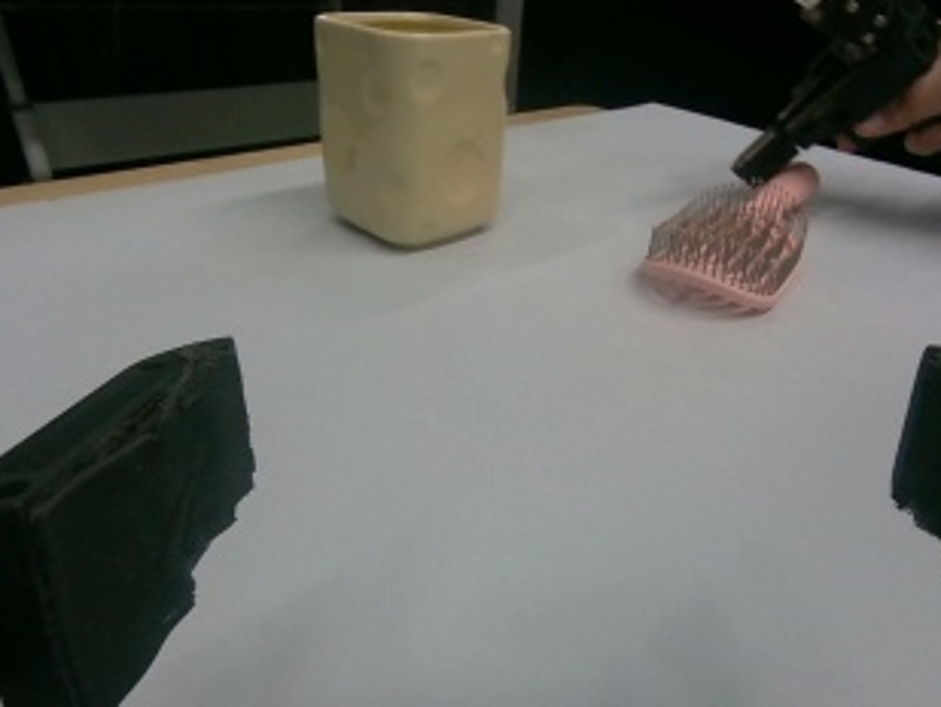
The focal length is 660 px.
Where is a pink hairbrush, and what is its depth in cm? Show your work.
Pixel: (720, 260)
Edges: (676, 215), (803, 247)
Size in pixels = sqrt((803 - 676)^2 + (247 - 215)^2) = 131 px
Actual size ≈ 6.6 cm
Distance = focal length * actual size / size in pixels = 660 * 6.6 / 131 = 33.3 cm
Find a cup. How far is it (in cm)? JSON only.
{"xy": [412, 65], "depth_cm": 31.0}
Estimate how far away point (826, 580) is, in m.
0.192
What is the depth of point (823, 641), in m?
0.174
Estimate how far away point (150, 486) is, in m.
0.067
